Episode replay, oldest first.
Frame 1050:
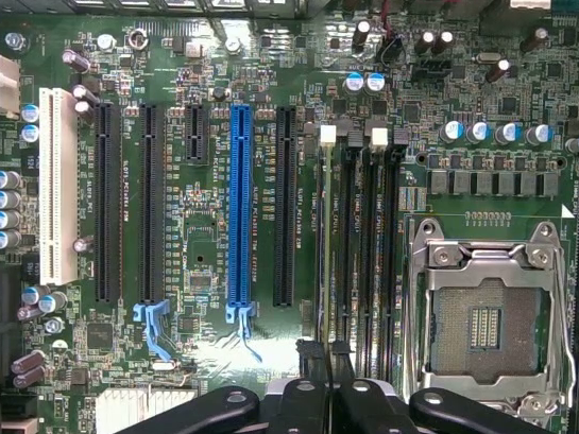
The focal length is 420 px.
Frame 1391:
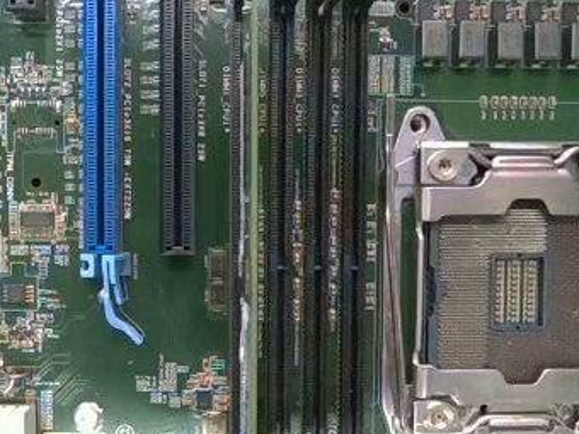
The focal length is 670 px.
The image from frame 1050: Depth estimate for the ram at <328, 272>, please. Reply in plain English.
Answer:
It's 192 millimeters away.
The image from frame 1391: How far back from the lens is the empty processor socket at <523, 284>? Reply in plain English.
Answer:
193 millimeters or so.
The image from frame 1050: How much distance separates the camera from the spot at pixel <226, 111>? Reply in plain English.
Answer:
It's roughly 195 millimeters from the lens.
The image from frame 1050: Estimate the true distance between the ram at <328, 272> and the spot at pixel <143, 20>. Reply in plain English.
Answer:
It's about 144 millimeters.
